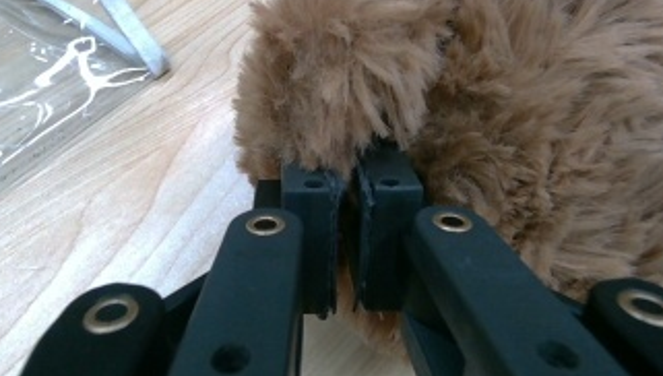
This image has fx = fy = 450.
the camera and the point at (213, 50) more than 500mm apart?
A) Yes
B) No
B

Could you check which is nearer to the camera, the point at (504, 3) or the point at (176, 46)?
A) the point at (504, 3)
B) the point at (176, 46)
A

I'd like the distance from the camera to the point at (471, 89).
A) 101mm
B) 212mm
A

What is the true 3D distance from the point at (471, 89) to the point at (213, 50)?
A) 75mm
B) 157mm
B

